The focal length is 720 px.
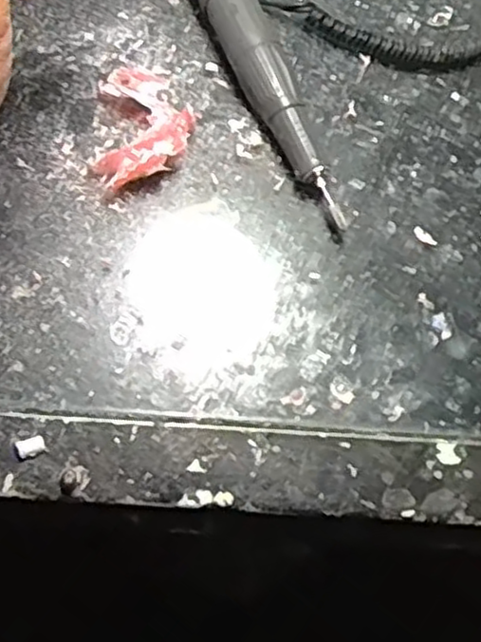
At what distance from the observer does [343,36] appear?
376 mm

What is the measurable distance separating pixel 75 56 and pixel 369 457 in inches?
9.62

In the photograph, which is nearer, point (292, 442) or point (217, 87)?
point (292, 442)

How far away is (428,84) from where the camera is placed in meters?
0.381

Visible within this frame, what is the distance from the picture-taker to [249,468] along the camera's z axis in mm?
306

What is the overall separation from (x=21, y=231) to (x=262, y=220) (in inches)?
4.47

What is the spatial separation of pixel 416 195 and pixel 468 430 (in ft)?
0.373

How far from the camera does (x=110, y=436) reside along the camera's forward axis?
303 millimetres

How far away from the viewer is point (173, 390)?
1.019 ft

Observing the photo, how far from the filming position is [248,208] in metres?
0.344

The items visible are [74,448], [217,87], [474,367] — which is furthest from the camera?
[217,87]

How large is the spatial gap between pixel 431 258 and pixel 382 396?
72 mm

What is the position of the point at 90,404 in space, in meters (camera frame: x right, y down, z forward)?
(-0.063, 0.034, 0.306)

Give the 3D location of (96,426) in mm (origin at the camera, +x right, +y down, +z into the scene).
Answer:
(-60, 43, 305)

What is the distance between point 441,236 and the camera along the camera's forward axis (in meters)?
0.350

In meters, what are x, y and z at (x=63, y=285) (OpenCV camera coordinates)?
(-0.080, -0.016, 0.319)

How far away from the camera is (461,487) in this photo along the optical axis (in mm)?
313

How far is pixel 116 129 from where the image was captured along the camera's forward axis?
0.349 metres

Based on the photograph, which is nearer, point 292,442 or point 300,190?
point 292,442

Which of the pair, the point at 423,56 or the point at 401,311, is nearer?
the point at 401,311

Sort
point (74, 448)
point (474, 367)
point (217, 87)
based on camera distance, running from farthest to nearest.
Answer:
point (217, 87) → point (474, 367) → point (74, 448)

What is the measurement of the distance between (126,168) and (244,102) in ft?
0.251

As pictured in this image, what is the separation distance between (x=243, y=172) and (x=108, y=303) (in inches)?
3.68
